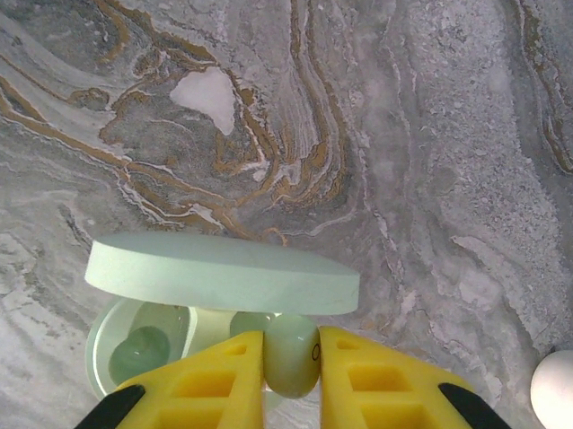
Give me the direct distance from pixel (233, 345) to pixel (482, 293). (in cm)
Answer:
Roughly 11.8 centimetres in a straight line.
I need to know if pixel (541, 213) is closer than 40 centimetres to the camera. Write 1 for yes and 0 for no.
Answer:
1
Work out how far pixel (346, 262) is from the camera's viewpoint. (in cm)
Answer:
Around 12.8 centimetres.
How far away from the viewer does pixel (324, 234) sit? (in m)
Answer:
Close to 0.125 metres.
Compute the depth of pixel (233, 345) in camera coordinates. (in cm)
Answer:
The depth is 8.1 centimetres.
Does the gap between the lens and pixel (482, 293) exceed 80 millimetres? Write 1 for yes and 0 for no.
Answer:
1
